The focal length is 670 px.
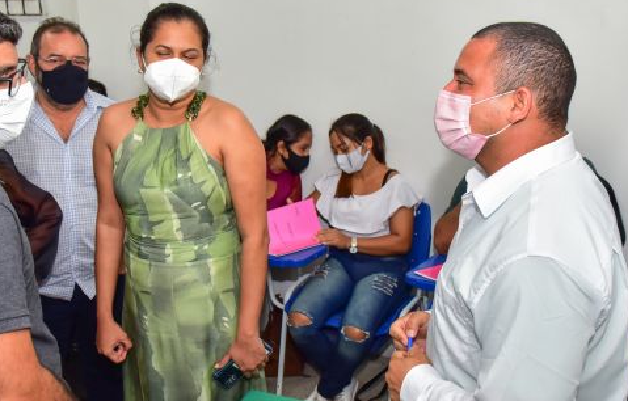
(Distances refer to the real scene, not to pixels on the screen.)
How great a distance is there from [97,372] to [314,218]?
1181mm

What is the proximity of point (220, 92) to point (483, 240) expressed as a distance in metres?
2.77

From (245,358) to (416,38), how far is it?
1.88m

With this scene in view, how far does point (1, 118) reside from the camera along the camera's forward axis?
1.29m

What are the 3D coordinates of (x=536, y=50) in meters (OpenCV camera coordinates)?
(0.39, -0.27, 1.25)

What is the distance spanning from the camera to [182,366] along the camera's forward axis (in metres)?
2.02

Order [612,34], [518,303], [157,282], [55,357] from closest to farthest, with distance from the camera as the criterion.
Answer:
[518,303]
[55,357]
[157,282]
[612,34]

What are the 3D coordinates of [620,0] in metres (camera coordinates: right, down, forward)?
(1.24, -0.81, 2.91)

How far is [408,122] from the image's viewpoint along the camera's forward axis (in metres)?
3.39

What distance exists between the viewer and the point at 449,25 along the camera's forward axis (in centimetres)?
320

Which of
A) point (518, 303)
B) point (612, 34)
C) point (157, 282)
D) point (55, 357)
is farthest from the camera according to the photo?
point (612, 34)

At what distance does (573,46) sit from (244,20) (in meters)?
1.60

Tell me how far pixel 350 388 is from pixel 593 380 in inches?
79.2

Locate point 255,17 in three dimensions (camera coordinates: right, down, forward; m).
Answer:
(-0.31, -0.96, 3.55)

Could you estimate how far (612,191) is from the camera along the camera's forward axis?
2.88m

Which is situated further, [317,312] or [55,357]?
[317,312]

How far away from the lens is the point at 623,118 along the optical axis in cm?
301

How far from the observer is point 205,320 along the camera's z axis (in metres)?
2.00

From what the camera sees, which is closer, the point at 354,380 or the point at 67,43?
the point at 67,43

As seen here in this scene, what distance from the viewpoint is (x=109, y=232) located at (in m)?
2.11

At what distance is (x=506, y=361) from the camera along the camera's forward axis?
3.40 feet

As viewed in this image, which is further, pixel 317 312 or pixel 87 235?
pixel 317 312

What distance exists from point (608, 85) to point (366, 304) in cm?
138
